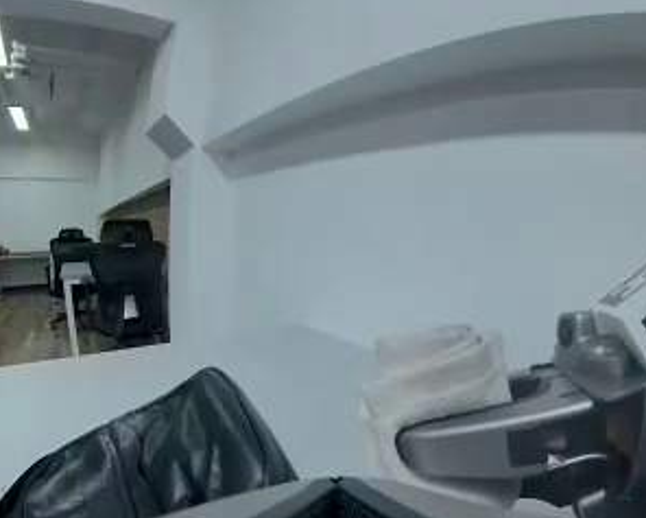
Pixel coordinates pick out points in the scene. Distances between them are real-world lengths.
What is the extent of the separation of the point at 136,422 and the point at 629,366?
45.3 centimetres

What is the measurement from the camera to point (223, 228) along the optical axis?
161.6cm

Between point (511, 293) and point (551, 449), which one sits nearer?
point (551, 449)

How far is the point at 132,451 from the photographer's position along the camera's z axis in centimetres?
29.8

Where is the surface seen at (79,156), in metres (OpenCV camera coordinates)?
(-3.898, -1.790, 4.714)

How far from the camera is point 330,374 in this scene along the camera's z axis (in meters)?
0.73

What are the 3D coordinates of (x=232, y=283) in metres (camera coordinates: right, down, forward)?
(-0.456, 0.114, 1.633)

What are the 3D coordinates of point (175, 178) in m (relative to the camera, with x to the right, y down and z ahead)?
(-0.796, -0.456, 1.743)

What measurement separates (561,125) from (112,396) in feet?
3.34

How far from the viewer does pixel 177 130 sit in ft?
4.88

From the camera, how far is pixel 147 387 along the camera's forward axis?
573 millimetres

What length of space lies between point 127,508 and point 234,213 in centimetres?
146.0

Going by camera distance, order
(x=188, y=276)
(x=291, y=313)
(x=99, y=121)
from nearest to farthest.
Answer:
(x=291, y=313) → (x=188, y=276) → (x=99, y=121)

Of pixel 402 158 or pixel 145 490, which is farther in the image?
pixel 402 158

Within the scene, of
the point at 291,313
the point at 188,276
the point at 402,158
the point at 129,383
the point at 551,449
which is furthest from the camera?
the point at 188,276

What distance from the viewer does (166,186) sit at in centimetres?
236.0

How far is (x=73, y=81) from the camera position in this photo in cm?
369.6

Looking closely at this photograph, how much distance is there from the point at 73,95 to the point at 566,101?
576.3 centimetres

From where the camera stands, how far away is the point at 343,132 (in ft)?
3.42

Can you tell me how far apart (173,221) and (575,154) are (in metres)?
1.76

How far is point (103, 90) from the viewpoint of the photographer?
411.2 cm

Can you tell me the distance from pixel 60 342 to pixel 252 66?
9.956 ft

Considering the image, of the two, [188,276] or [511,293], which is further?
[188,276]
